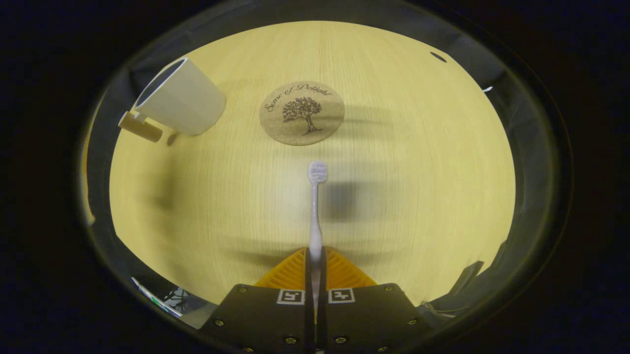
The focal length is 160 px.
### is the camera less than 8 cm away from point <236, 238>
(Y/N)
N

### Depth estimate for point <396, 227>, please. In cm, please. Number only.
14.4

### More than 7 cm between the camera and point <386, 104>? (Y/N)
Y

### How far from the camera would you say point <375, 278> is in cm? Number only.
13.9

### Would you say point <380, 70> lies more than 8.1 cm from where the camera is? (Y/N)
Y

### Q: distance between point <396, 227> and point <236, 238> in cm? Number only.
17.0

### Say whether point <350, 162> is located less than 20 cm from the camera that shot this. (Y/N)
Y

